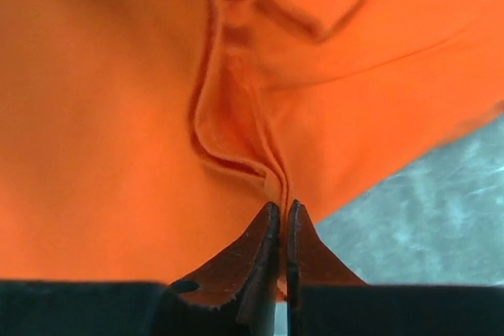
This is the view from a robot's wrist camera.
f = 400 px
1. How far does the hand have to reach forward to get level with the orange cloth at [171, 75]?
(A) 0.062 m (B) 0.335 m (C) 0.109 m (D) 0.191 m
A
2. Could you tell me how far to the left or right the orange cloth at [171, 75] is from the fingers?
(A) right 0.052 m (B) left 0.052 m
B
